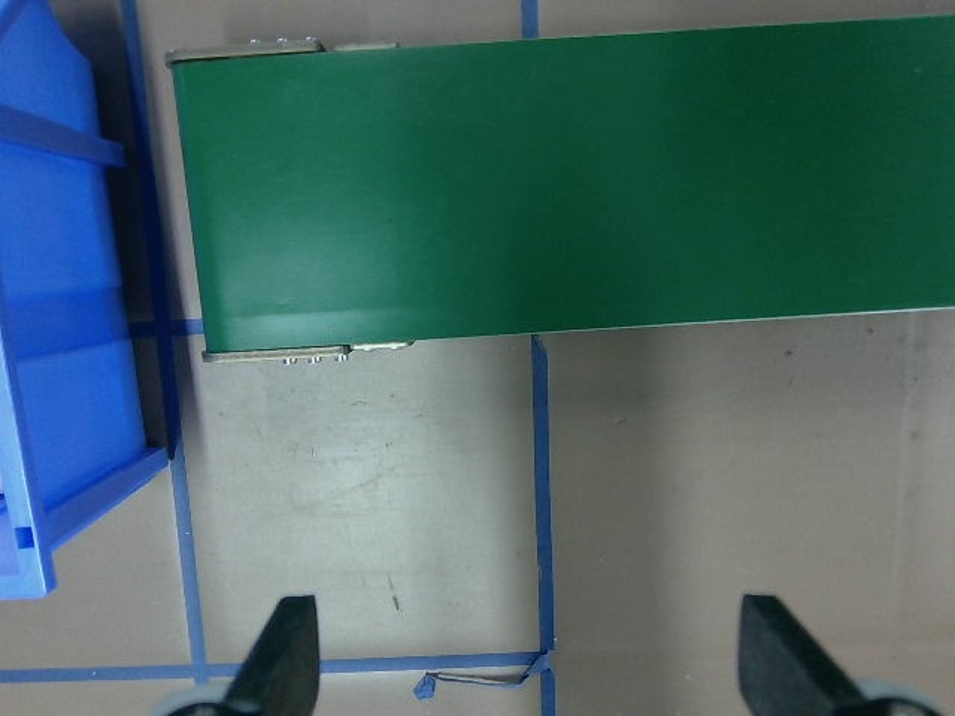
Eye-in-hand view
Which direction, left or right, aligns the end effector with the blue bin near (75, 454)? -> left
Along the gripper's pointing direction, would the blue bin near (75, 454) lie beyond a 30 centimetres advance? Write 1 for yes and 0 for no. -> 0
